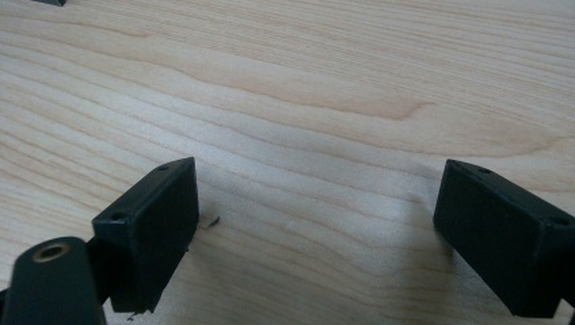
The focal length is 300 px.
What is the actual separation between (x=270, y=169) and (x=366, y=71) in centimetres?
6.4

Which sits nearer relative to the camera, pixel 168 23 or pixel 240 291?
pixel 240 291

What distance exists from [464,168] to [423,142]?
3.8 cm

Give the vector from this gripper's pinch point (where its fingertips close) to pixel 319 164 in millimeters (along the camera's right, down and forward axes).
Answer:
(3, -6, 0)

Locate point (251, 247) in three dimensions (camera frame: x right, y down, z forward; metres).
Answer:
(-0.012, 0.029, 0.100)

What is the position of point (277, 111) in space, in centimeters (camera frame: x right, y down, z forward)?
(-0.4, -2.1, 12.3)

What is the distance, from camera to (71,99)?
12.7cm

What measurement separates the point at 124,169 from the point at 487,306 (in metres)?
0.134

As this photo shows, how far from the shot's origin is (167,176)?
7.6cm

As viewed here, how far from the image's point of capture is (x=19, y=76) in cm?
13.3

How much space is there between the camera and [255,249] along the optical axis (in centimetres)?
10.0

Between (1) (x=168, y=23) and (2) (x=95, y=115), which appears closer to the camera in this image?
(2) (x=95, y=115)

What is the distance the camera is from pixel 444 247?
99 mm

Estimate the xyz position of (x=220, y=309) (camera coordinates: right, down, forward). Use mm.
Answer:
(-21, 46, 92)

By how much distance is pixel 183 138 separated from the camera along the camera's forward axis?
0.118 metres

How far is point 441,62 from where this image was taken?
5.27 inches

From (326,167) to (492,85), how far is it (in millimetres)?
84

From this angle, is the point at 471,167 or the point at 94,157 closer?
the point at 471,167

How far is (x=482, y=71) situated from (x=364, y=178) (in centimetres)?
7.9

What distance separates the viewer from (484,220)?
0.071 metres

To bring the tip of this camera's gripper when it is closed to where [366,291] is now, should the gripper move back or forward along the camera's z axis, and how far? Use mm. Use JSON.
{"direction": "back", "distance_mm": 19}

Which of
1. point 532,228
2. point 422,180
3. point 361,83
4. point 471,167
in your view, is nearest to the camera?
point 532,228

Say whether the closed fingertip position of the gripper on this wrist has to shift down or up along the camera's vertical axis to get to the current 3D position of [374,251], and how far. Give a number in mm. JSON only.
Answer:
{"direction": "down", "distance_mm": 23}

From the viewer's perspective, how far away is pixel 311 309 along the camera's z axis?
0.092 m

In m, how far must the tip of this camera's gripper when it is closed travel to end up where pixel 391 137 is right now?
0.037

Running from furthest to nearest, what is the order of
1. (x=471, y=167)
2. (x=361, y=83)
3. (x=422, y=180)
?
(x=361, y=83) → (x=422, y=180) → (x=471, y=167)
